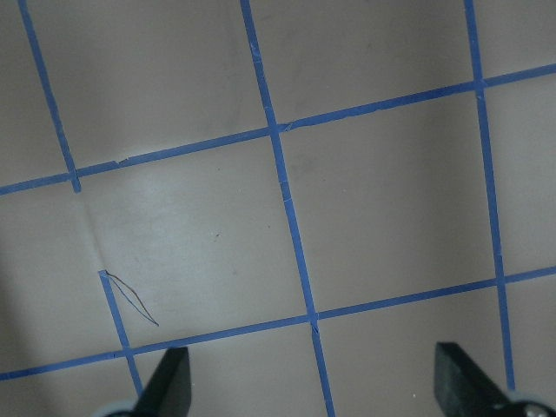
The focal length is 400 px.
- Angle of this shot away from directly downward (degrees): 12°
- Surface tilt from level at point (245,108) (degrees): 0°
